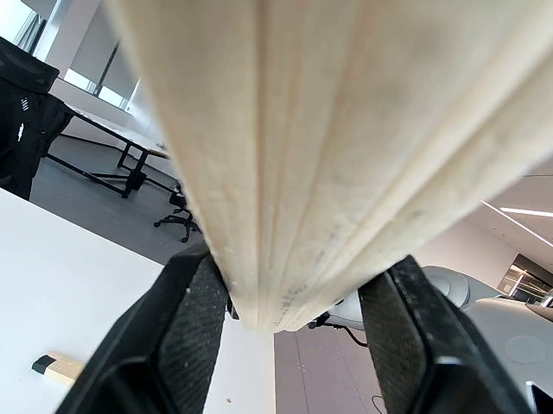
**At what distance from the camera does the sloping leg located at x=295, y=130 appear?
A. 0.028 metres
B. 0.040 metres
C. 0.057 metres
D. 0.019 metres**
B.

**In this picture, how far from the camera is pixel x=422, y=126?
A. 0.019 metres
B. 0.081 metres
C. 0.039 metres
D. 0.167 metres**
C.

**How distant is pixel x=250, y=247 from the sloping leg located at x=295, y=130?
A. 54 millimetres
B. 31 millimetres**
B.

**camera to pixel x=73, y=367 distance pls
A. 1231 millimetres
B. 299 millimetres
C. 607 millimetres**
B.

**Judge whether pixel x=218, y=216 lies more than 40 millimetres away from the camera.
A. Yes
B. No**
A.

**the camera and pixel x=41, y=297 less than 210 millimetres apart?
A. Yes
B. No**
B.

